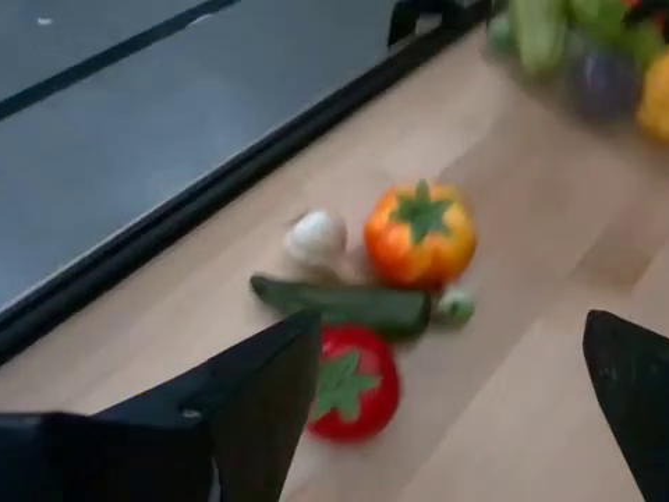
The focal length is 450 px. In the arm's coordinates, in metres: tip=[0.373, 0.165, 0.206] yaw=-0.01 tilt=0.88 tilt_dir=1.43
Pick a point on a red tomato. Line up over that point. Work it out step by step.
Red tomato: pixel (353, 388)
Going straight down, the gripper lands at: (376, 437)
Error right in the picture ≈ -0.015 m
Error up in the picture ≈ 0.023 m
Picture right, in the arm's axes = (cos(yaw), sin(yaw)) = (cos(-0.01), sin(-0.01)) = (1.000, -0.010)
Picture up, in the arm's axes = (-sin(yaw), cos(yaw)) = (0.010, 1.000)
Move = error right × picture right + error up × picture up = -0.015 × (1.000, -0.010) + 0.023 × (0.010, 1.000) = (-0.015, 0.023) m
Goal = tip + move = (0.373, 0.165) + (-0.015, 0.023) = (0.358, 0.188) m
Distance to move = √((-0.015)² + 0.023²) = 0.027 m
Lined up before the move (within 0.02 m)? 0.027 ≥ 0.02, so no
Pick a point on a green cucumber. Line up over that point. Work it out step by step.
Green cucumber: pixel (344, 303)
Going straight down, the gripper lands at: (376, 437)
Error right in the picture ≈ -0.022 m
Error up in the picture ≈ 0.085 m
Picture right, in the arm's axes = (cos(yaw), sin(yaw)) = (cos(-0.01), sin(-0.01)) = (1.000, -0.010)
Picture up, in the arm's axes = (-sin(yaw), cos(yaw)) = (0.010, 1.000)
Move = error right × picture right + error up × picture up = -0.022 × (1.000, -0.010) + 0.085 × (0.010, 1.000) = (-0.021, 0.085) m
Goal = tip + move = (0.373, 0.165) + (-0.021, 0.085) = (0.352, 0.250) m
Distance to move = √((-0.021)² + 0.085²) = 0.088 m
Lined up before the move (within 0.02 m)? 0.088 ≥ 0.02, so no
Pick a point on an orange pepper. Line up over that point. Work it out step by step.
Orange pepper: pixel (420, 233)
Going straight down, the gripper lands at: (376, 437)
Error right in the picture ≈ 0.024 m
Error up in the picture ≈ 0.124 m
Picture right, in the arm's axes = (cos(yaw), sin(yaw)) = (cos(-0.01), sin(-0.01)) = (1.000, -0.010)
Picture up, in the arm's axes = (-sin(yaw), cos(yaw)) = (0.010, 1.000)
Move = error right × picture right + error up × picture up = 0.024 × (1.000, -0.010) + 0.124 × (0.010, 1.000) = (0.025, 0.124) m
Goal = tip + move = (0.373, 0.165) + (0.025, 0.124) = (0.398, 0.289) m
Distance to move = √(0.025² + 0.124²) = 0.126 m
Lined up before the move (within 0.02 m)? 0.126 ≥ 0.02, so no
